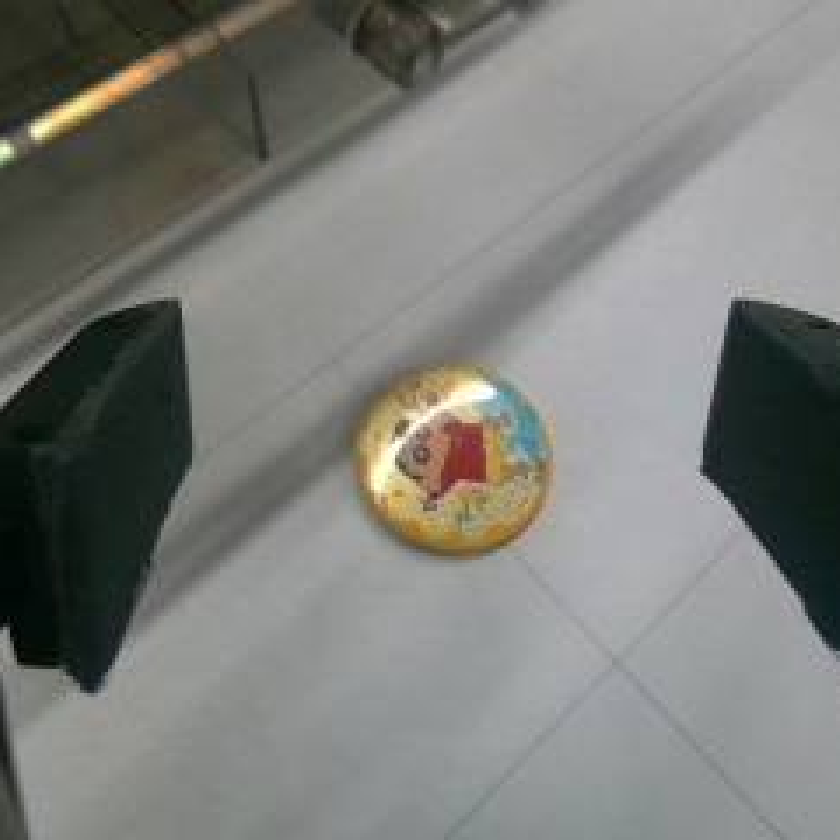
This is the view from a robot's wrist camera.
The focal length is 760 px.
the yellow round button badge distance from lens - 16.5 cm
